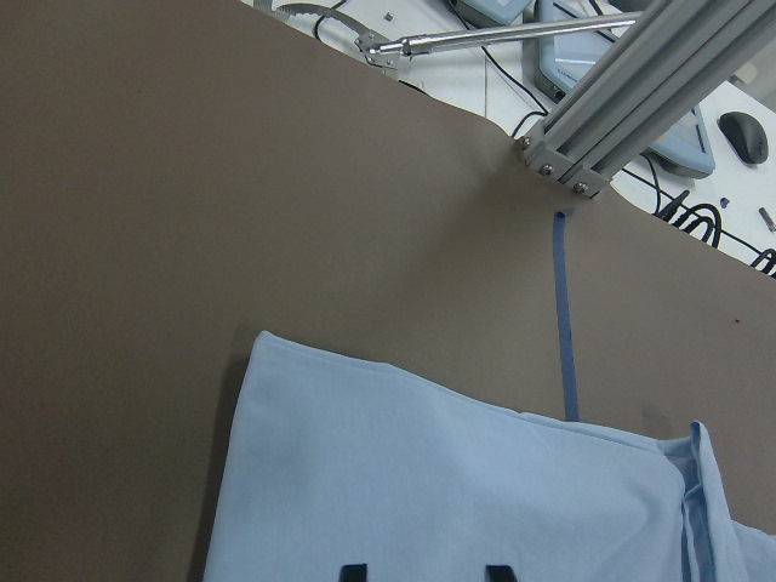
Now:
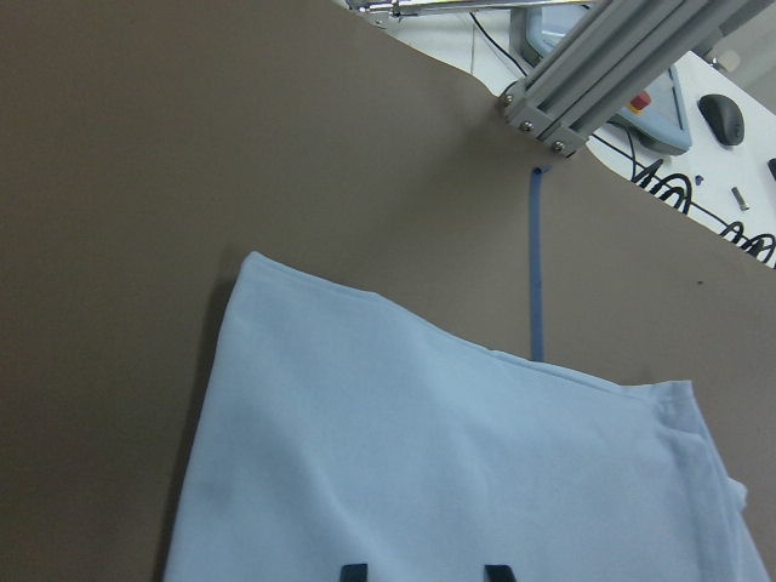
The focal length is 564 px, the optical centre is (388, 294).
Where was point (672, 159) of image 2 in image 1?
[695, 183]
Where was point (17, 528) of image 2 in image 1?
out of view
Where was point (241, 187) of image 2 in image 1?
[254, 256]
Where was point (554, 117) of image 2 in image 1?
[575, 159]
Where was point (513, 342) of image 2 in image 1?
[545, 401]
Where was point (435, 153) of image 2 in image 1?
[453, 203]
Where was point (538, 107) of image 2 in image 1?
[558, 150]
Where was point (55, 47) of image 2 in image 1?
[62, 124]
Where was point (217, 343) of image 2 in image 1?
[232, 430]
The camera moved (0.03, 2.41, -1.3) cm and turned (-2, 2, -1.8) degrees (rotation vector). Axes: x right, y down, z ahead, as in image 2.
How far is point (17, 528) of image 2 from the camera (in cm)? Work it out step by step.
In image 1: out of view, so can't triangulate
Depth ≈ 18.2 cm
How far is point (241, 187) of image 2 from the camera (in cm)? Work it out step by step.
In image 1: (254, 256)
Lens distortion: small
Without the rotation = (254, 256) rotated by (2, -2, 1.8) degrees = (234, 231)
Shift in y = 231 - 187 = 44 px
Pixels from centre = 231 - 294 = -63 px
Depth = (focal length × move down - pixels from centre × move ahead) / shift = (564 × 2.41 - (-63) × (-1.3)) / 44 = (1359.24 - 81.9) / 44 = 1277.34 / 44 = 29.0 cm
